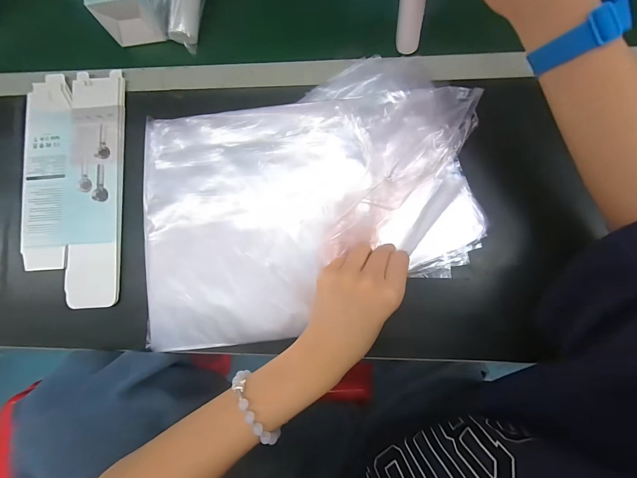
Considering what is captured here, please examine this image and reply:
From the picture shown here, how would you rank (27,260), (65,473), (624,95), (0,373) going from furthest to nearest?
(0,373) → (27,260) → (65,473) → (624,95)

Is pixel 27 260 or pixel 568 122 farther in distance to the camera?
pixel 27 260

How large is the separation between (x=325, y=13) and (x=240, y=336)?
0.51 m

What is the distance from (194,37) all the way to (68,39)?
0.919 feet

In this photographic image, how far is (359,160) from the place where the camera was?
0.30 metres

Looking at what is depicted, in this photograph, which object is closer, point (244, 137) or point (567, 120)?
point (567, 120)

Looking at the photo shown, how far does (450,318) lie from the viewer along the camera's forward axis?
0.33m

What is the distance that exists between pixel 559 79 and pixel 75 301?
0.52m

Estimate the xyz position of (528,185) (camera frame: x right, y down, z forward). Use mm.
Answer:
(227, -57, 314)

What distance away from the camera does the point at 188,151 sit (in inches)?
12.90

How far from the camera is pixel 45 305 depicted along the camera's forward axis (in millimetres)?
418

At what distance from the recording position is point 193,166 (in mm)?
320

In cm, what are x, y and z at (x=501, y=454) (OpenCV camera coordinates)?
(14.2, 16.7, 22.6)

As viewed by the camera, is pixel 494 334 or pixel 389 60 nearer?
pixel 494 334

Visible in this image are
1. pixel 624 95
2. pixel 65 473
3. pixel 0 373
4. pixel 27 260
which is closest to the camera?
pixel 624 95

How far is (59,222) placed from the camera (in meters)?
0.34

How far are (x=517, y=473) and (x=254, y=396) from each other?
0.20 metres

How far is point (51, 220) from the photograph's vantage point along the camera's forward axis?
0.34 metres

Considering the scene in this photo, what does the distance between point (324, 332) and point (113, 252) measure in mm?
259

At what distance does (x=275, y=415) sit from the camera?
0.23m

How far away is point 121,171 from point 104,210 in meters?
0.05

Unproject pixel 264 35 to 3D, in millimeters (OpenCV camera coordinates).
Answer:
(-90, -339, 486)

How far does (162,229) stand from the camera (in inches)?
11.95
